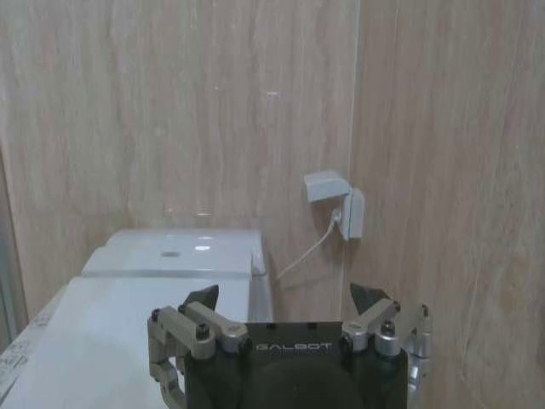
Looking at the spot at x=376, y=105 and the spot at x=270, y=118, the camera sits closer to the spot at x=376, y=105.
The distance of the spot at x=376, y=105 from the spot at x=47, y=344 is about 0.769 m.
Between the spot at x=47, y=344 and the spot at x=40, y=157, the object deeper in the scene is the spot at x=40, y=157.
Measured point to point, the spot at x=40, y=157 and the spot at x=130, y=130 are 0.291 m apart.
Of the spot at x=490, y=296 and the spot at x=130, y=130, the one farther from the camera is the spot at x=130, y=130.
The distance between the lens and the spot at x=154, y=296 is 0.553 m.
